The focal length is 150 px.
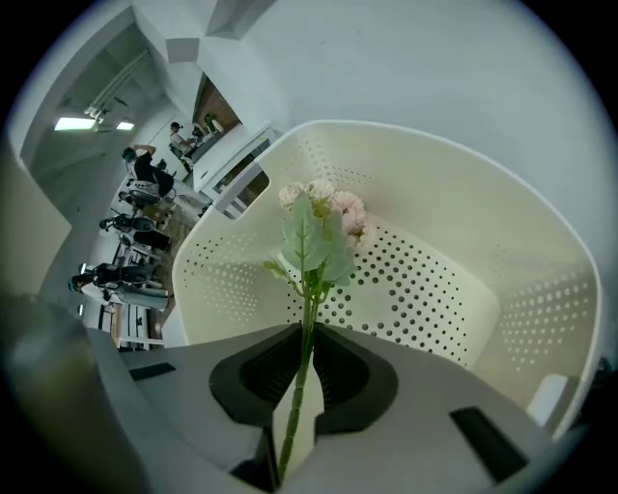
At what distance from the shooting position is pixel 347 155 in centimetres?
16.1

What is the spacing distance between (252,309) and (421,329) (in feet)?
0.812

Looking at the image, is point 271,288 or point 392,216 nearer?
point 392,216

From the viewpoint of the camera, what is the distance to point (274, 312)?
0.216 meters

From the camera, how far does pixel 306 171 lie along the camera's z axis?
0.606ft

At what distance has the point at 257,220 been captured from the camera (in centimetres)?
18.4

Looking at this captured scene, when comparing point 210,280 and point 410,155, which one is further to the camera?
point 210,280

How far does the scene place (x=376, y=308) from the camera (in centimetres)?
17.3

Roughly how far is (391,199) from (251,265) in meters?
0.223

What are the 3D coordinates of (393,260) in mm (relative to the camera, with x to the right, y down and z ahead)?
(118, 15, 187)

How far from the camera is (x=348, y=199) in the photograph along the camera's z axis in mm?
190

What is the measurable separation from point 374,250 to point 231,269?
0.208 metres

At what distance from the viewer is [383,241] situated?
0.660 feet

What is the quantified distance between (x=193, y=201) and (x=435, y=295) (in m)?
2.761

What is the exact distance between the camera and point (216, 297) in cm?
17.5

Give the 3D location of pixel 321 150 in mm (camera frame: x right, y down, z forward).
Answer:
(16, -128, 169)

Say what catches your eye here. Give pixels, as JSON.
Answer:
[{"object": "basket", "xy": [454, 288]}]

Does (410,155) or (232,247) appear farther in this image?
(232,247)
